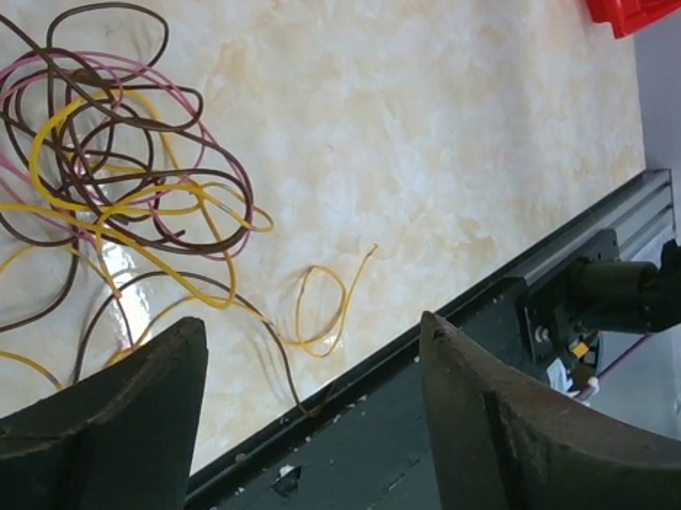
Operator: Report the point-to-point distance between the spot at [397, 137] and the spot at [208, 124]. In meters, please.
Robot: 0.138
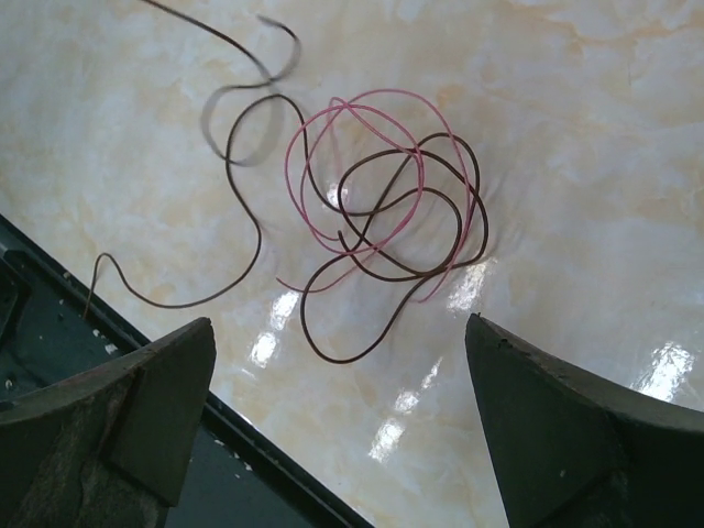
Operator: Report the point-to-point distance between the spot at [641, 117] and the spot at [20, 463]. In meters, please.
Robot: 0.229
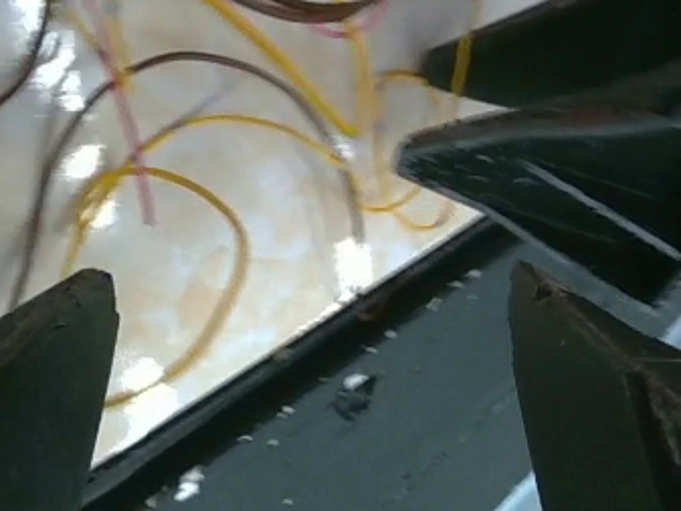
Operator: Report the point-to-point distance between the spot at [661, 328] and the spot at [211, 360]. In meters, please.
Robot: 0.291
